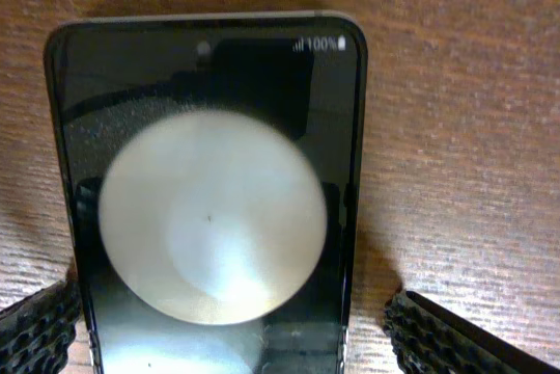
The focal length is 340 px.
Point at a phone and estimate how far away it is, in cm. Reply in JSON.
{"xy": [268, 68], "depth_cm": 7.4}
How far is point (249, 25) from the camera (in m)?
0.072
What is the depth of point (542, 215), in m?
0.090
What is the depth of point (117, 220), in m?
0.084
